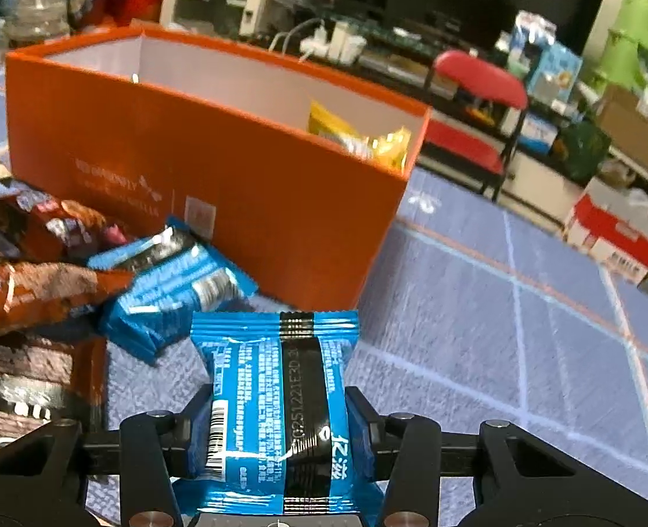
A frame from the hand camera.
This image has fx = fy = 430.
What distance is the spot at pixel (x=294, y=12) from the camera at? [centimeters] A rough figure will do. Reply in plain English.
I'd say 150 centimetres.
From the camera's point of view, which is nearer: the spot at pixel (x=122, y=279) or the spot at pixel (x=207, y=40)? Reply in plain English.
I'd say the spot at pixel (x=122, y=279).
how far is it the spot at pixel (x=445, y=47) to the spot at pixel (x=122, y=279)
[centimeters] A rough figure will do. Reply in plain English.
It comes to 161 centimetres.
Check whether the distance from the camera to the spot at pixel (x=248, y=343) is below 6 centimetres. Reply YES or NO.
NO.
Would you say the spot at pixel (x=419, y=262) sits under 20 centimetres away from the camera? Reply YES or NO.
NO.
